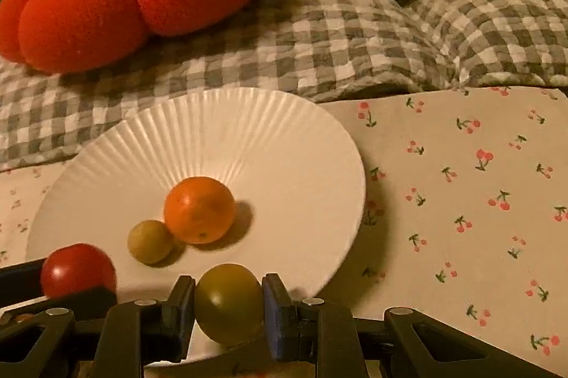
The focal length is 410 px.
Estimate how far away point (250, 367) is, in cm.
18.7
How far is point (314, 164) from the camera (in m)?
0.24
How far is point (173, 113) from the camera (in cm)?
30.8
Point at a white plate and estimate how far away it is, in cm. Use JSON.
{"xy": [290, 166], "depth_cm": 25.1}
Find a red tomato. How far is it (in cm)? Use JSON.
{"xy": [80, 266], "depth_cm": 17.2}
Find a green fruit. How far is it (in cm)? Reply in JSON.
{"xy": [227, 298], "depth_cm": 12.8}
